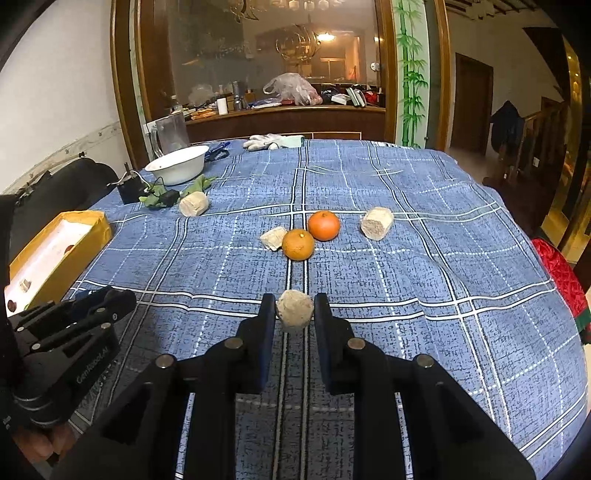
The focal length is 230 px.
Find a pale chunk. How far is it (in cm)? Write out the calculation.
Pixel: (294, 309)
Opposite edges: (290, 289), (300, 329)
Span in the image = √((300 - 290)² + (329 - 289)²) = 41 px
Physical span ≈ 2.2 cm
Distance = focal length × physical span / span in the image = 230 × 2.2 / 41 = 12.3 cm
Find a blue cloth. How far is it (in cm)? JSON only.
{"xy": [424, 259], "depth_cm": 20.8}
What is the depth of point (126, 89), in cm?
87.0
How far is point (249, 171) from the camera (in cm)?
42.3
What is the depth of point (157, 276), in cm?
21.9
